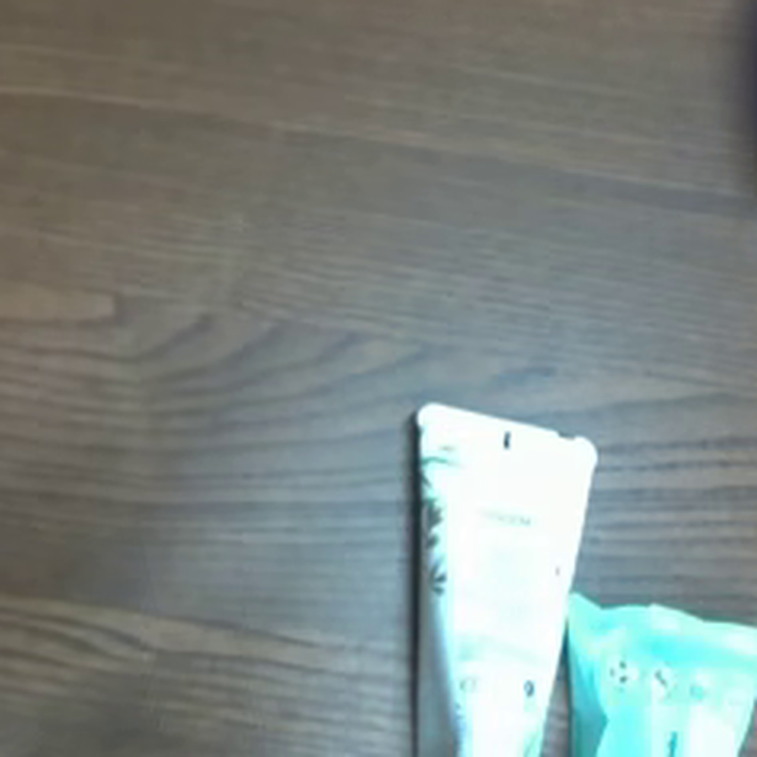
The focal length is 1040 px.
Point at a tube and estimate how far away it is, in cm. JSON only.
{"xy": [506, 471], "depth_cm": 41.9}
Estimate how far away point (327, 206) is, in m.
0.458
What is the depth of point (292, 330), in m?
0.439
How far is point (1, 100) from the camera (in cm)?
45.6
